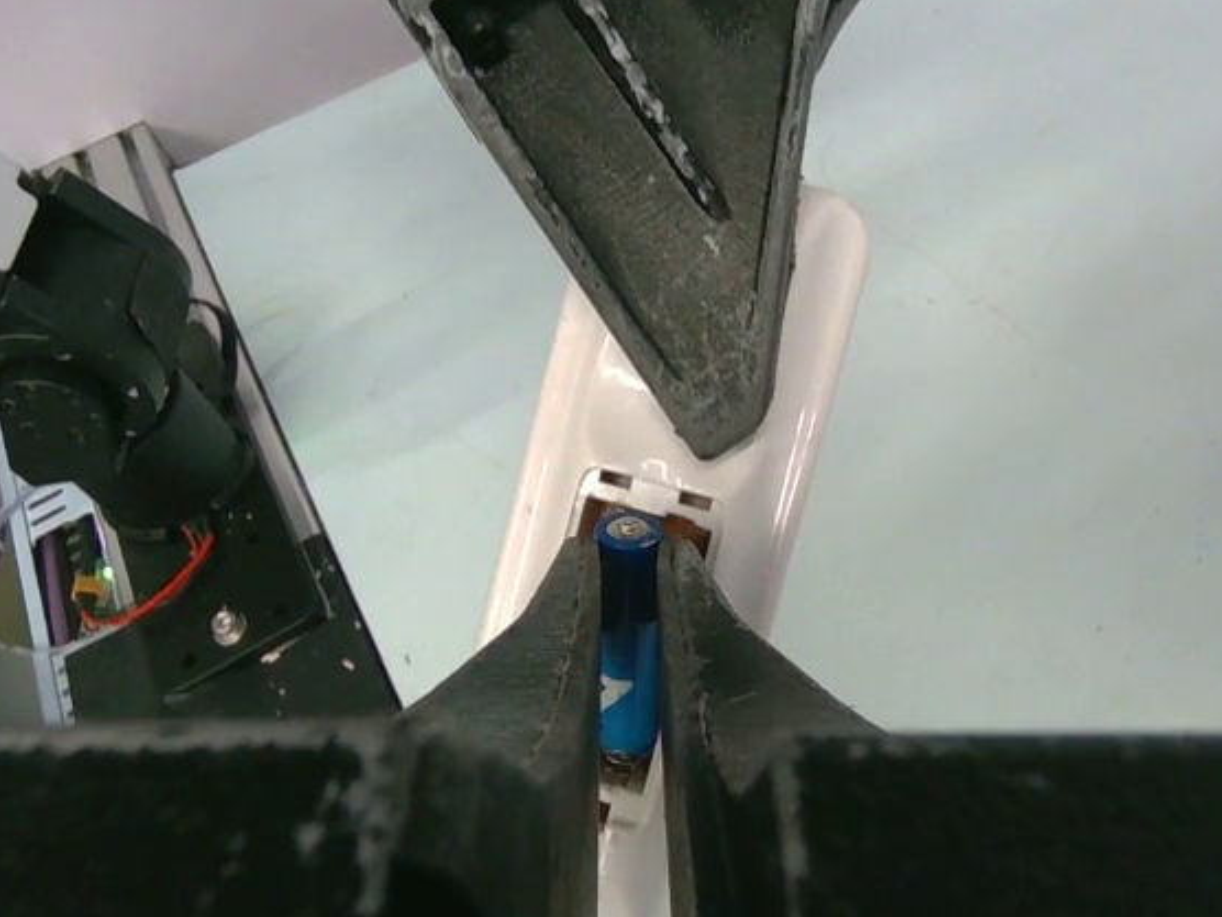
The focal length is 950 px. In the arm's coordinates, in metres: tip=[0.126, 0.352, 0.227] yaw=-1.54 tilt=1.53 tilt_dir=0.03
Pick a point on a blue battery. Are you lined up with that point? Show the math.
Blue battery: pixel (625, 531)
Going straight down, the gripper lands at: (737, 874)
Gap right in the picture ≈ 0.001 m
Gap up in the picture ≈ -0.002 m
Picture right, in the arm's axes = (cos(yaw), sin(yaw)) = (cos(-1.54), sin(-1.54)) = (0.031, -1.000)
Picture up, in the arm's axes = (-sin(yaw), cos(yaw)) = (1.000, 0.031)
Move = gap right × picture right + gap up × picture up = 0.001 × (0.031, -1.000) + (-0.002) × (1.000, 0.031) = (-0.002, -0.001) m
Target = tip + move = (0.126, 0.352) + (-0.002, -0.001) = (0.124, 0.351) m
Distance to move = √((-0.002)² + (-0.001)²) = 0.002 m
Lined up (within 0.02 m)? 0.002 < 0.02, so yes
